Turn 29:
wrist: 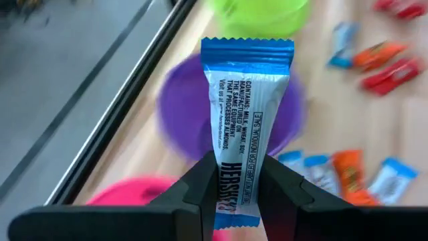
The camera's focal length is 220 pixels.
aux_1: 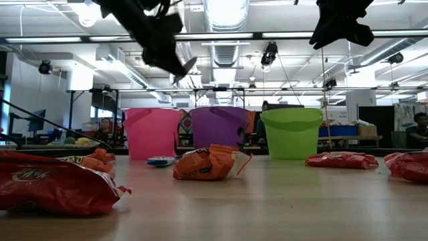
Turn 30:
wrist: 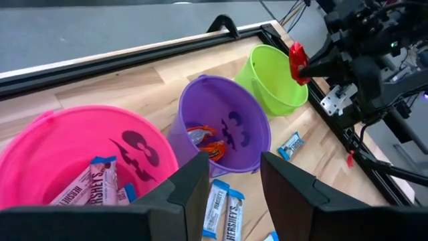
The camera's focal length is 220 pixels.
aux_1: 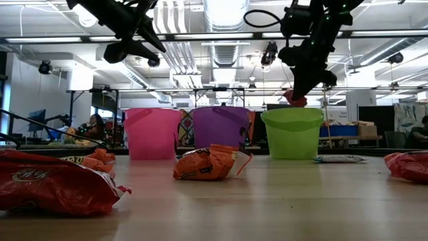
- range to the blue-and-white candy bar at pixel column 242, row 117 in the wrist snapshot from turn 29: 7.7cm.
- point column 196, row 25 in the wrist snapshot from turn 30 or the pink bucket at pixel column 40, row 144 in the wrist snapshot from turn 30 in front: The pink bucket at pixel column 40, row 144 in the wrist snapshot from turn 30.
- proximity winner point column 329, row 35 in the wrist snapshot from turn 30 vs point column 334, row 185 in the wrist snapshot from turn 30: Point column 329, row 35 in the wrist snapshot from turn 30.
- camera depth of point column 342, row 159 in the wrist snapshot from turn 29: 27.3cm.
